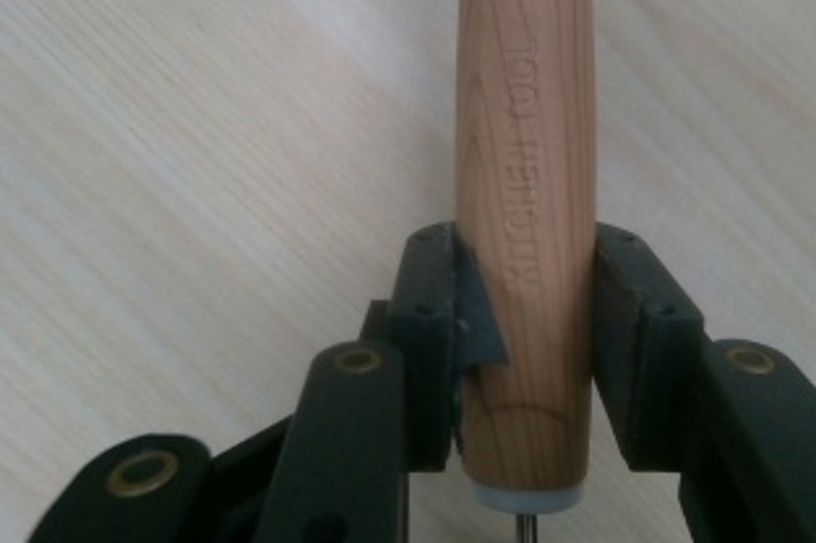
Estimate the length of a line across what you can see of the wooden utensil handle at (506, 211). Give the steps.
Actual size ≈ 2.2 cm
Edges: (457, 211), (595, 211)
Size in the image = 595 - 457 = 138 px
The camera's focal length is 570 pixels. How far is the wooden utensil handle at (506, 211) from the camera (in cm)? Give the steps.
Distance from the camera = focal length * actual size / size in the image = 570 * 2.2 / 138 = 9.1 cm
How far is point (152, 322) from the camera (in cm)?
13.5
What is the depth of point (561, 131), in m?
0.087
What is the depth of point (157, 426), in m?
0.133
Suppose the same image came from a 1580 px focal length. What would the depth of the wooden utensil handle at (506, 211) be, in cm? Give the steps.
Distance from the camera = focal length * actual size / size in the image = 1580 * 2.2 / 138 = 25.2 cm
